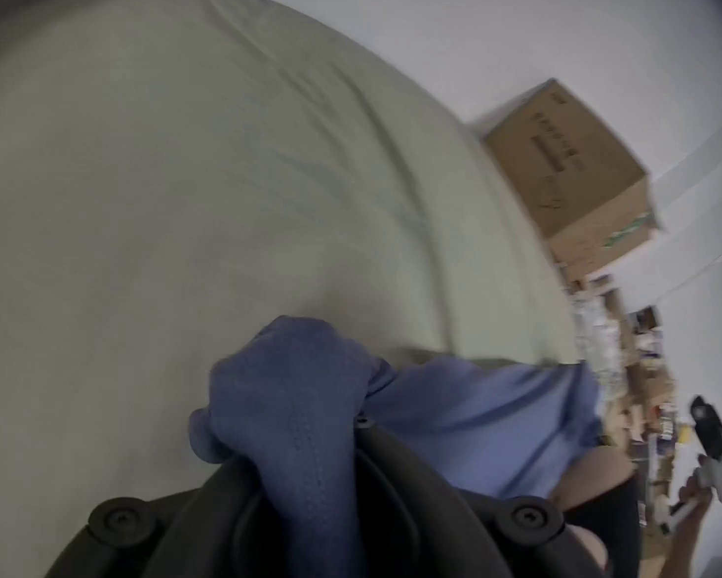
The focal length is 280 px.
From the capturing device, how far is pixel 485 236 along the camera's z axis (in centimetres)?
42.1

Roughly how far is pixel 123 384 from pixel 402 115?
59.4cm

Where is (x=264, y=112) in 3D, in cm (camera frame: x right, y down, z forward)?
(-9.1, -17.6, 23.2)

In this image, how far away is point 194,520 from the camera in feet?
0.13

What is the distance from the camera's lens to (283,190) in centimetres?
19.8

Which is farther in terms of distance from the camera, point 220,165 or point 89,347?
point 220,165

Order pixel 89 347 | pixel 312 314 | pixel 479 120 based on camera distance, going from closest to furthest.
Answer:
pixel 89 347, pixel 312 314, pixel 479 120

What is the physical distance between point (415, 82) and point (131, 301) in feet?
3.80

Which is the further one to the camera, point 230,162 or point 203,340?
point 230,162

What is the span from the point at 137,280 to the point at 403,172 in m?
0.32

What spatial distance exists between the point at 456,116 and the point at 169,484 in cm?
135.8

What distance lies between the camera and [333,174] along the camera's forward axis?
24.5 centimetres

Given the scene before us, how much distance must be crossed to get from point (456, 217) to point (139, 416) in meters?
0.40

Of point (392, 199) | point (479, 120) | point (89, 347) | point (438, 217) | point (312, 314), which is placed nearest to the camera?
point (89, 347)

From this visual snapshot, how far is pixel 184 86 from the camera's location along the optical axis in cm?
18.6

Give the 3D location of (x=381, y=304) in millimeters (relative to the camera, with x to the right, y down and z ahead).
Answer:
(16, 11, 206)

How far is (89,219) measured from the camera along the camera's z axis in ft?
0.33

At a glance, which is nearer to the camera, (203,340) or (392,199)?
(203,340)

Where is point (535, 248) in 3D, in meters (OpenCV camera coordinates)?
(0.483, -0.109, 0.682)

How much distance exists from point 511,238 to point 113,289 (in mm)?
624

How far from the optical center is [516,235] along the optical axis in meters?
0.57

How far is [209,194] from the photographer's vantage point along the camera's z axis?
0.16m

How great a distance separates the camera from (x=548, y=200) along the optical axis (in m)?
0.86
